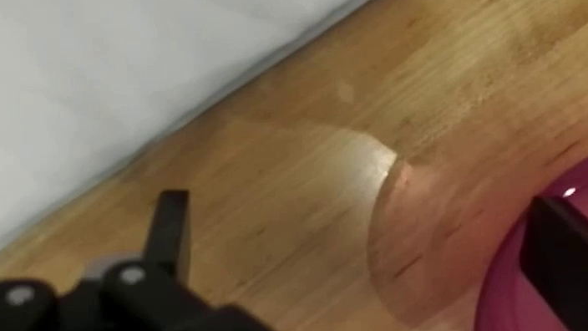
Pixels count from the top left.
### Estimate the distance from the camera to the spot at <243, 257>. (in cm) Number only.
20.1

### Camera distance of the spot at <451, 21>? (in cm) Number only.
18.7

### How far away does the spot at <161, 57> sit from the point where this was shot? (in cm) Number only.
16.9

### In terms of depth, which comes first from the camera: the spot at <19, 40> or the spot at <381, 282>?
spot at <19, 40>

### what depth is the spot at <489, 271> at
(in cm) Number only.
22.0

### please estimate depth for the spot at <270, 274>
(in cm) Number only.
20.5

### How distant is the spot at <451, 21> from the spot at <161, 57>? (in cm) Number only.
8.7

